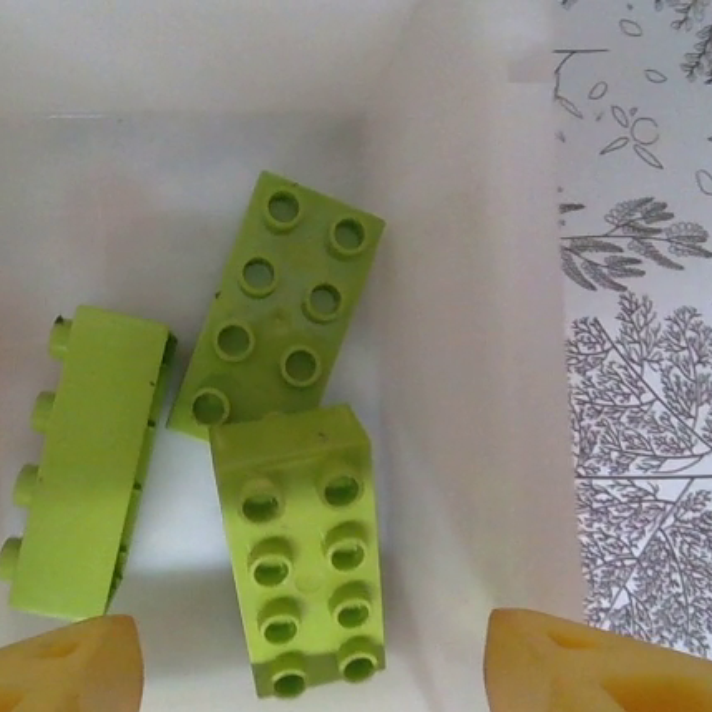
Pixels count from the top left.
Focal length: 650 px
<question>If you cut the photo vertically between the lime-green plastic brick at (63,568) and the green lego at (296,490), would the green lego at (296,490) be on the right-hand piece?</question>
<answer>yes</answer>
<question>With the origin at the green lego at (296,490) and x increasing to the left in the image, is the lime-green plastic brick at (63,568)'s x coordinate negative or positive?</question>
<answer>positive</answer>
